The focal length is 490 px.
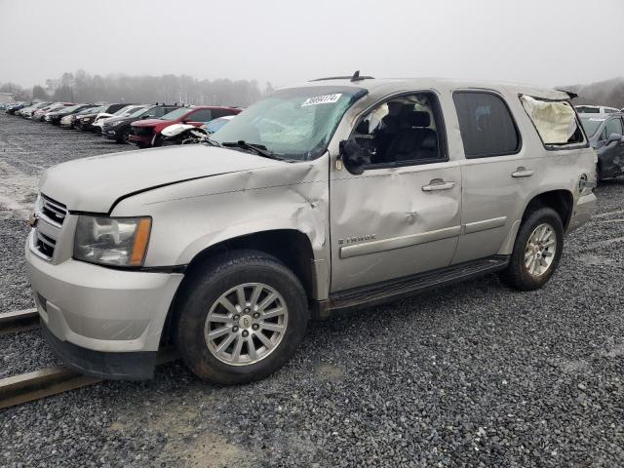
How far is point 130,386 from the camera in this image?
292 cm

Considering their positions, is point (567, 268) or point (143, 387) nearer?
point (143, 387)

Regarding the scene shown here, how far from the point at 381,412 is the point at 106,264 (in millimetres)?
1676

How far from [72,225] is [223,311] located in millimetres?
933

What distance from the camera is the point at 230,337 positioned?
2.86m

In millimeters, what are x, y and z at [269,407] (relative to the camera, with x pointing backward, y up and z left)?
(-2762, -976, 239)

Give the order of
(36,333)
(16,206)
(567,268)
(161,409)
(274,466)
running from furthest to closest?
(16,206), (567,268), (36,333), (161,409), (274,466)

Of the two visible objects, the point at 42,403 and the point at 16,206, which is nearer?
the point at 42,403

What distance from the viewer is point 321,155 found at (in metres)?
3.00

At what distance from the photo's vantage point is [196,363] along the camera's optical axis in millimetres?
2762

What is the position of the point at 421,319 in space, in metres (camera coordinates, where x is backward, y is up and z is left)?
(-3.93, -0.68, -0.88)

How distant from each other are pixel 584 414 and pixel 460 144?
1.95 m

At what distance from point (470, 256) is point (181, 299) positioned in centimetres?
233

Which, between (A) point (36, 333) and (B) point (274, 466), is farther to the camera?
(A) point (36, 333)

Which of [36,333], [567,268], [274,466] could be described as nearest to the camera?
[274,466]

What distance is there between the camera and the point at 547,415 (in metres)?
2.71

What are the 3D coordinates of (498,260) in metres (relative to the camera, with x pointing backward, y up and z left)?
(-4.14, -0.23, -1.58)

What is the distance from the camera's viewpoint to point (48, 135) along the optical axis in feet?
74.6

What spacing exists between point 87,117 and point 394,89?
24670mm

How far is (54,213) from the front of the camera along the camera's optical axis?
2744mm

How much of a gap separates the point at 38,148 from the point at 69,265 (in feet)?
54.5

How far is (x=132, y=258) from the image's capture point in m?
2.49

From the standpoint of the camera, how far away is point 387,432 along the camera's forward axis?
2564 mm
